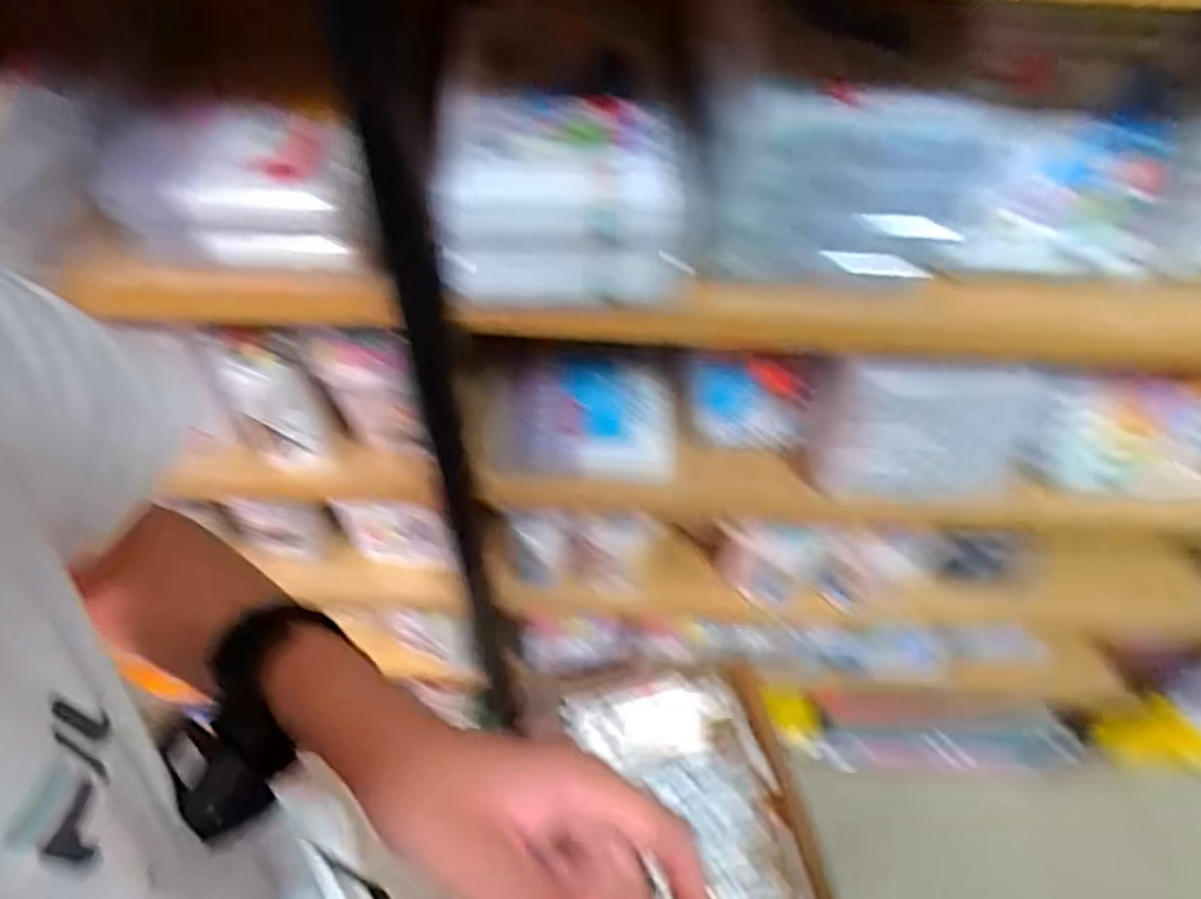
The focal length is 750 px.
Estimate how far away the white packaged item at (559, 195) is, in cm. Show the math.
Edge pixels: (431, 195), (689, 197)
True size ~ 16.9 cm
Apparent size = sqrt((689 - 431)**2 + (197 - 195)**2) = 258 px
Depth = focal length * true size / apparent size = 750 * 16.9 / 258 = 49.1 cm
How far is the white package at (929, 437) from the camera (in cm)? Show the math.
Edge pixels: (805, 425), (1042, 435)
True size ~ 20.6 cm
Apparent size = sqrt((1042 - 805)**2 + (435 - 425)**2) = 237 px
Depth = focal length * true size / apparent size = 750 * 20.6 / 237 = 65.2 cm
